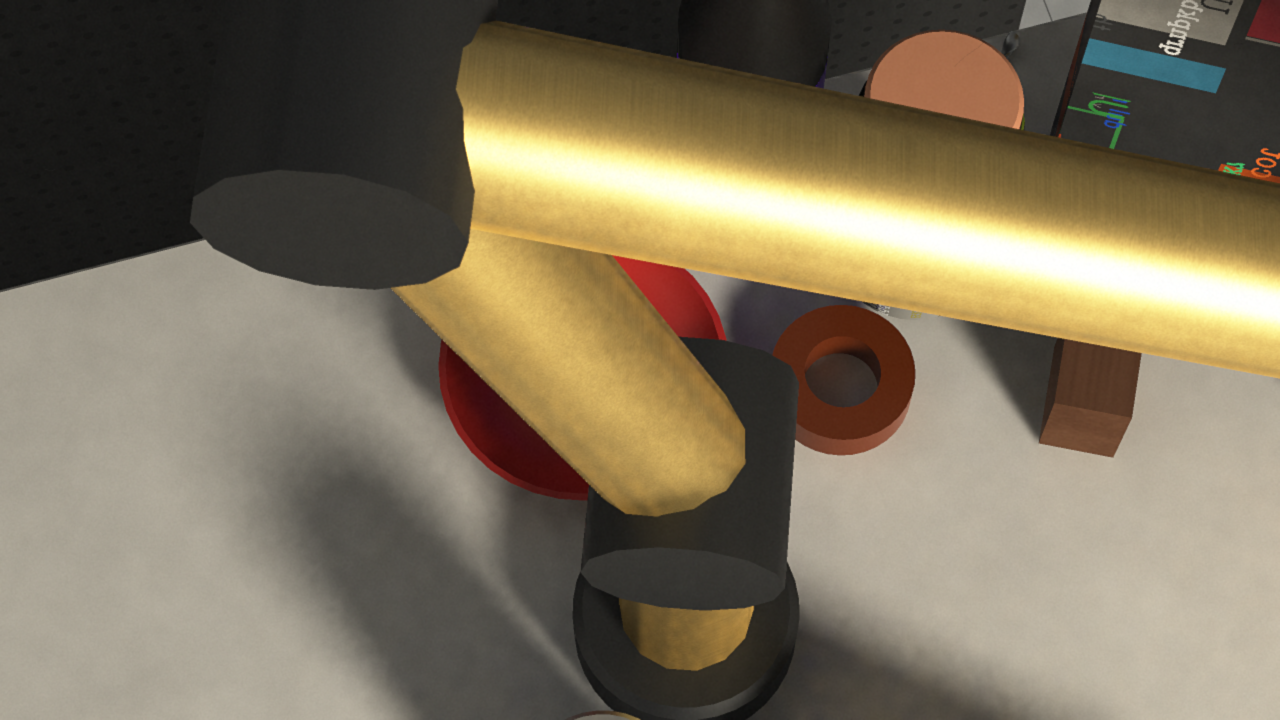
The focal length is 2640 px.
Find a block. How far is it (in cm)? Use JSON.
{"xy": [1089, 397], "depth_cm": 107.0}
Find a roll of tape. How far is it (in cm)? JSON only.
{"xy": [860, 343], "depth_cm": 111.3}
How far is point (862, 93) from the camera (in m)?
1.031
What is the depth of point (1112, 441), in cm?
109.4
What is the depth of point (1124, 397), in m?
1.070
